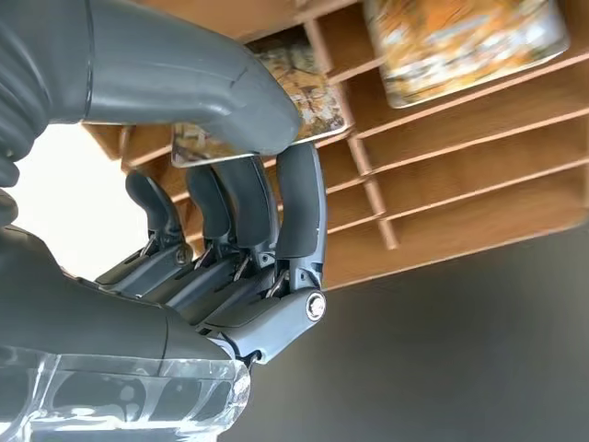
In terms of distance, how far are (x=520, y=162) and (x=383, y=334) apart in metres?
0.14

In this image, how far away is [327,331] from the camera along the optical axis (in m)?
0.28

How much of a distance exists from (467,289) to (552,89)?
139mm

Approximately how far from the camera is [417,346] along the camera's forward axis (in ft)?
0.82

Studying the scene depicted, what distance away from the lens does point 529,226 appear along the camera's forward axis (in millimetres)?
198

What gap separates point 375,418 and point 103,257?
1.159 ft

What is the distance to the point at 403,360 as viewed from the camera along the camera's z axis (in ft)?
0.81

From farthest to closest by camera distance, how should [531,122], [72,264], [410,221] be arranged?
[72,264] → [410,221] → [531,122]

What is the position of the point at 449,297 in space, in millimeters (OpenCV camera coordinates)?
(104, 51, 265)

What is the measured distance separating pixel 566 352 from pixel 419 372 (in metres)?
0.08

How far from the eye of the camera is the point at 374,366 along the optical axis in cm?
24.9

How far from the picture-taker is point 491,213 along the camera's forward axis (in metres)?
0.21

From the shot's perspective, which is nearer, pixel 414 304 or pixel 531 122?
pixel 531 122

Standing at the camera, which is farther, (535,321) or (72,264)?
(72,264)

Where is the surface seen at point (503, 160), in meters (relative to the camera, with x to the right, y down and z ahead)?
(0.101, -0.029, 0.192)

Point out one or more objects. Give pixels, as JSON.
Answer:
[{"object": "room key card", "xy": [306, 97]}]

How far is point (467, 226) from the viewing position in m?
0.21

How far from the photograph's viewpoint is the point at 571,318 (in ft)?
0.75
